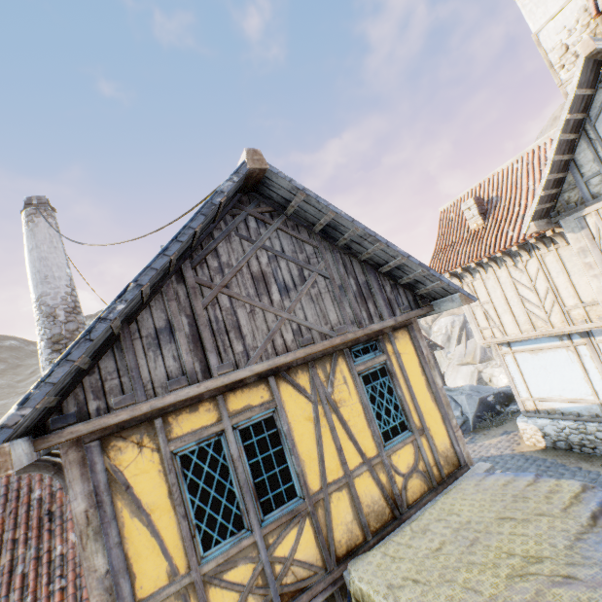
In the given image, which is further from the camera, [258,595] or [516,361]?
[516,361]

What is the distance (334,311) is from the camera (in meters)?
5.17

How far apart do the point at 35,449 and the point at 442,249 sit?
13500mm

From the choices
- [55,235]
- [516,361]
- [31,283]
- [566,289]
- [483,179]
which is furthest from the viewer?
[483,179]

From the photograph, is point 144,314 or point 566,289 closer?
point 144,314

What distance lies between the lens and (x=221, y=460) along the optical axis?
13.3 ft

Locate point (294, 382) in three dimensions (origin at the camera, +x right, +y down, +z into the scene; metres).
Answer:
(-0.11, 1.24, 4.76)

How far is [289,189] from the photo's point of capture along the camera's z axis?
4767 millimetres

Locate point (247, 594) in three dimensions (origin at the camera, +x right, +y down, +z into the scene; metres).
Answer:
(-0.65, 3.53, 3.77)

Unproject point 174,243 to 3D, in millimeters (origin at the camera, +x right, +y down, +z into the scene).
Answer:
(-1502, -685, 3659)

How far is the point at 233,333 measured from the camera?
170 inches

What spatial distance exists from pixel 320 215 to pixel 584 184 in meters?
7.01

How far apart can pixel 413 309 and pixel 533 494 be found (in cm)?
317

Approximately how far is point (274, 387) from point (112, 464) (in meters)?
2.14

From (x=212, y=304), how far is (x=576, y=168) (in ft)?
29.8

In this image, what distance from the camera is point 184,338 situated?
399 cm

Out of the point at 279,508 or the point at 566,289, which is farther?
the point at 566,289

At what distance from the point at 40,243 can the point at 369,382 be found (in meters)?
8.85

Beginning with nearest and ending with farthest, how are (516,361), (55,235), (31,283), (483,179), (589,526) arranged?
1. (589,526)
2. (31,283)
3. (55,235)
4. (516,361)
5. (483,179)

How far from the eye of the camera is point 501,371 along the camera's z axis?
37409 millimetres

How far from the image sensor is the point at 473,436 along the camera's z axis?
1388 centimetres

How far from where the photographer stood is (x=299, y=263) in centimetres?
510

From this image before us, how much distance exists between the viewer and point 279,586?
3.95 meters
